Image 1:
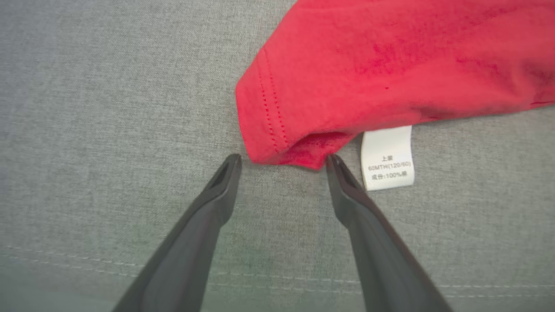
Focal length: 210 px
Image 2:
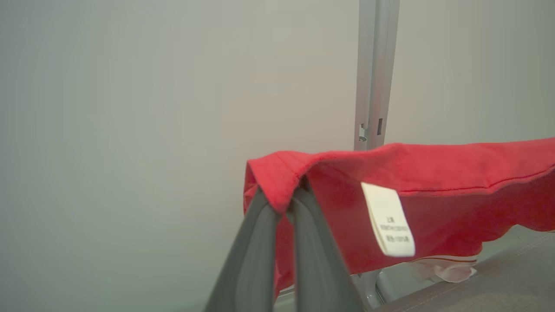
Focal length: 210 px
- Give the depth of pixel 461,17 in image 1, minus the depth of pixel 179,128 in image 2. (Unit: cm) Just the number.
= -14.9
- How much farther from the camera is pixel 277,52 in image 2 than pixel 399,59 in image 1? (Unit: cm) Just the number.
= 15.2
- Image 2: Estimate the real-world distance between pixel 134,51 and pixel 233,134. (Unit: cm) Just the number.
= 15.4
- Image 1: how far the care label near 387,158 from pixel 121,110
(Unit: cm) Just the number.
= 13.9
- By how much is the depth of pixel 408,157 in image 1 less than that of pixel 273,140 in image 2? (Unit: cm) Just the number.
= 20.5
